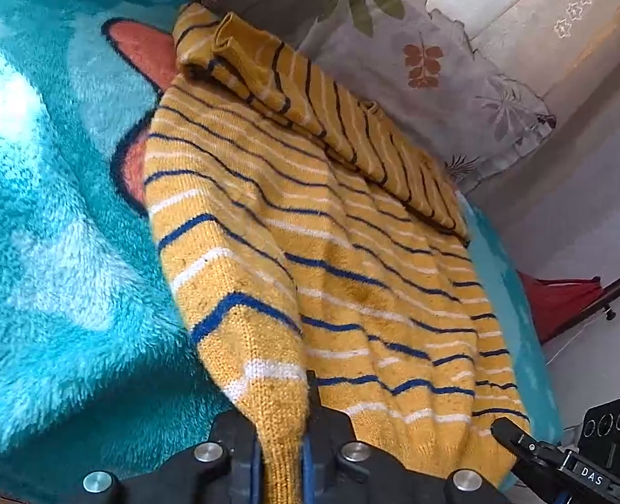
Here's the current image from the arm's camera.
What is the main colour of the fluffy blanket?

Turquoise blue

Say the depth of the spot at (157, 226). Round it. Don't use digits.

Fourteen centimetres.

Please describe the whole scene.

A yellow knitted sweater with white and dark blue stripes lies partly folded on a fluffy turquoise blanket. A black gripper at the bottom of the view is holding part of it. Behind it is a pale fabric printed with leaves, and something red is visible off to the right.

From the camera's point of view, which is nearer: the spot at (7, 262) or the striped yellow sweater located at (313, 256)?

The spot at (7, 262).

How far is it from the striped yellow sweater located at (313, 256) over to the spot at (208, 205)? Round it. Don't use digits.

Nine centimetres.

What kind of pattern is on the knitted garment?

Horizontal stripes

